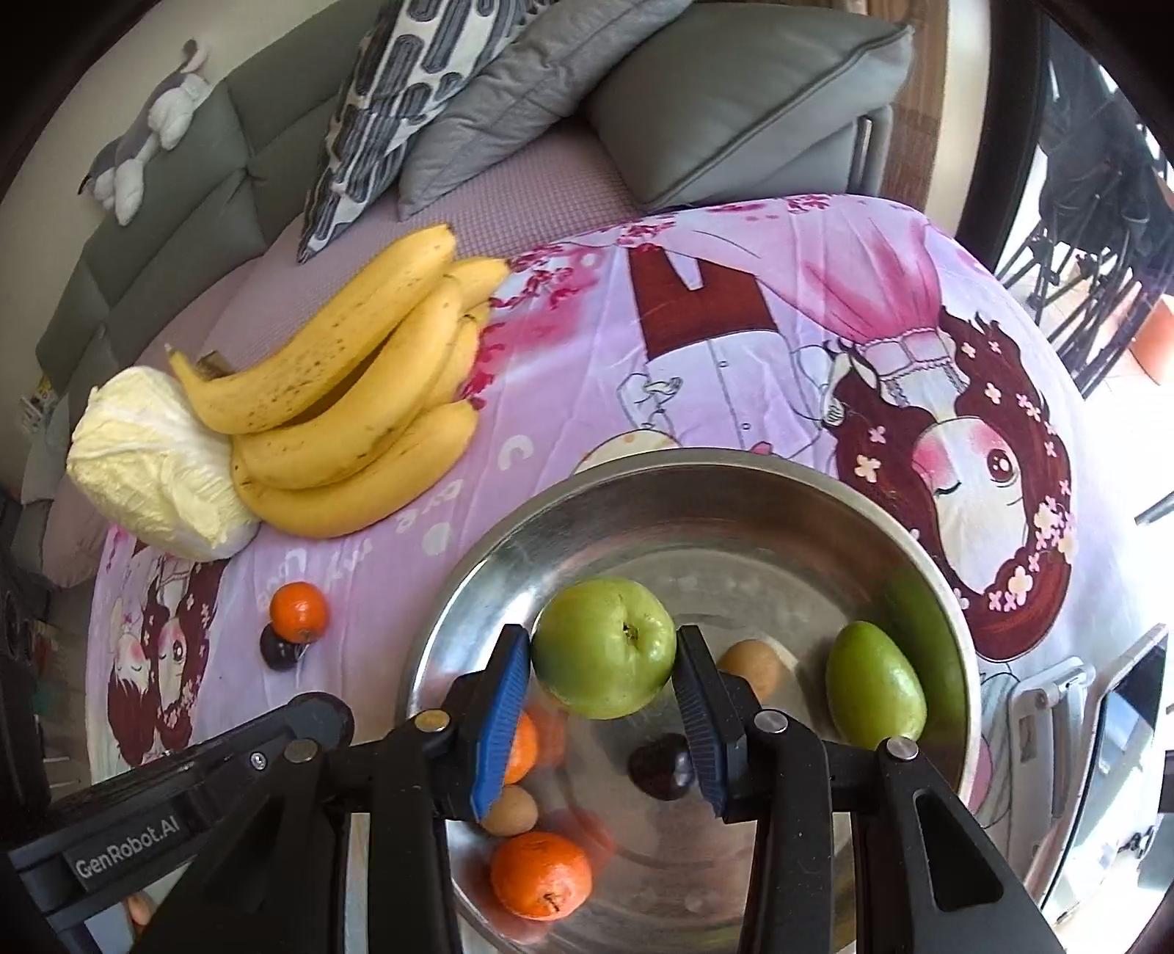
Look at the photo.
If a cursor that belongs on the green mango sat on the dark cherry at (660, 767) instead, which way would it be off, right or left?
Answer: left
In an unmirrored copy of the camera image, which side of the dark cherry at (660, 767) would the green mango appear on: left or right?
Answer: right
